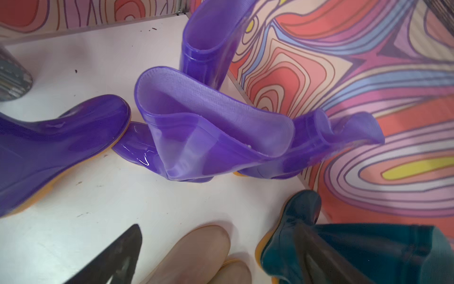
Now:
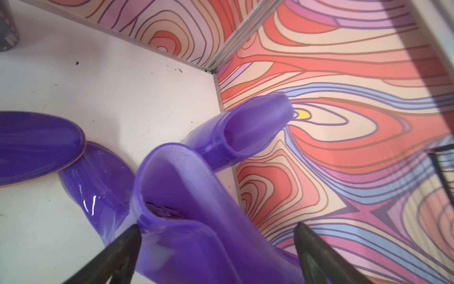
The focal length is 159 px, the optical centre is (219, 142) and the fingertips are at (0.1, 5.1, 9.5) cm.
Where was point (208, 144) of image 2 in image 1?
[185, 61]
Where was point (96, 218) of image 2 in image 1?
[152, 165]
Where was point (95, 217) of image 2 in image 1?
[151, 165]
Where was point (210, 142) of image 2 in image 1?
[185, 58]
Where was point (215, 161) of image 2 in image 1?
[198, 71]
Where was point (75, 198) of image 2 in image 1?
[133, 161]
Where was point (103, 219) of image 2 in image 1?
[156, 163]
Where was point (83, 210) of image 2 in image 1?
[142, 165]
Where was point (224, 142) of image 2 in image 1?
[193, 49]
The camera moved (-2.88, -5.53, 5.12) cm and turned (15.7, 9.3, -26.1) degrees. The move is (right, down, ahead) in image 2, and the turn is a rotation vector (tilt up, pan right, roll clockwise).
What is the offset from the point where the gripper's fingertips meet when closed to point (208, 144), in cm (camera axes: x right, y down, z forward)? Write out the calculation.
In image 1: (185, 61)
Lens distortion: small, but non-square pixels can throw off triangulation
Depth by eye ≈ 15.8 cm
Right of the camera = (x − centre x) × depth / focal length = (208 − 219) × 15.8 / 159 = -1.1 cm
Down from the camera = (y − centre y) × depth / focal length = (144 − 142) × 15.8 / 159 = 0.2 cm
Offset = (right, down, depth) − fingertips = (-1.1, 0.2, 15.8) − (0.1, 5.1, 9.5) = (-1.2, -4.9, 6.3) cm
Would closing now pinch that exact spot? no
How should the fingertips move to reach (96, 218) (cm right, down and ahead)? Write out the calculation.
In image 1: (152, 165)
Lens distortion: small, but non-square pixels can throw off triangulation
Depth by eye ≈ 24.1 cm
Right of the camera ≈ -18.6 cm
Down from the camera ≈ 10.8 cm
Offset = (right, down, depth) − fingertips = (-18.6, 10.8, 24.1) − (0.1, 5.1, 9.5) = (-18.7, 5.7, 14.6) cm
Would closing now pinch that exact spot? no
